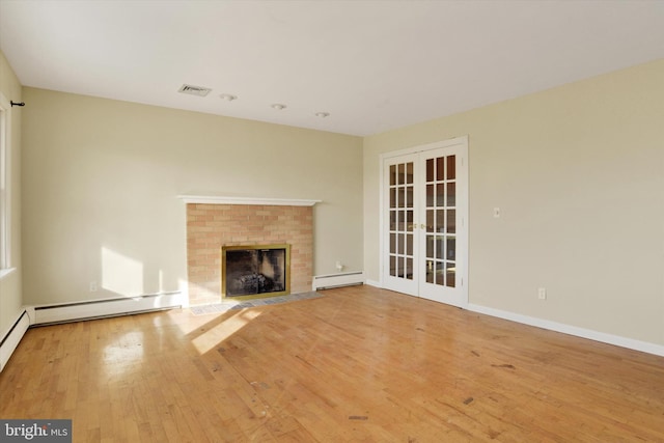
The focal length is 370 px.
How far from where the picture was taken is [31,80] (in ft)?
12.2

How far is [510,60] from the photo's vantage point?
3211 millimetres

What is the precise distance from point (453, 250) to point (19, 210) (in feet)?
16.3

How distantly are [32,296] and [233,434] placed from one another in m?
3.25

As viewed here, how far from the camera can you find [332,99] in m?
4.30

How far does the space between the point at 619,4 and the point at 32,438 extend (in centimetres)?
430

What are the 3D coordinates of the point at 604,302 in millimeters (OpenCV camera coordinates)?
(2578, 766, 3502)

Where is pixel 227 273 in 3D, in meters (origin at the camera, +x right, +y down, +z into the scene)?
(-1.42, 0.71, 5.05)

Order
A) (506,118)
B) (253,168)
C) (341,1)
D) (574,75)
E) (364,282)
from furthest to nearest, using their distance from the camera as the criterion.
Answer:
(364,282) > (253,168) > (506,118) > (574,75) > (341,1)

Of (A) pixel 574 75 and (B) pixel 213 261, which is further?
(B) pixel 213 261

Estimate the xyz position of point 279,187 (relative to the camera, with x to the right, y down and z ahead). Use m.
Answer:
(-0.78, -0.51, 5.51)

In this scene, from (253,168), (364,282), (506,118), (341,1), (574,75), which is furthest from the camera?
(364,282)

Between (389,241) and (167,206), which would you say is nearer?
(167,206)

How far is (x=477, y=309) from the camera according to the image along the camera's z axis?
4.58 m

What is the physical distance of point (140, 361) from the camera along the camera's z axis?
9.85 ft

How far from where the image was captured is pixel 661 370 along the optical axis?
285cm

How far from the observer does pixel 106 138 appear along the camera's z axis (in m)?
4.29

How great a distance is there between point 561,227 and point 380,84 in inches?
93.4

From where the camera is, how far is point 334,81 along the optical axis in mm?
3734

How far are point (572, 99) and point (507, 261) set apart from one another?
1.83 m

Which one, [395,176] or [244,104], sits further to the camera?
[395,176]

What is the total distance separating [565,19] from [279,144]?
3818 mm

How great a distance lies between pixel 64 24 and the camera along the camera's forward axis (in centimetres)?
262
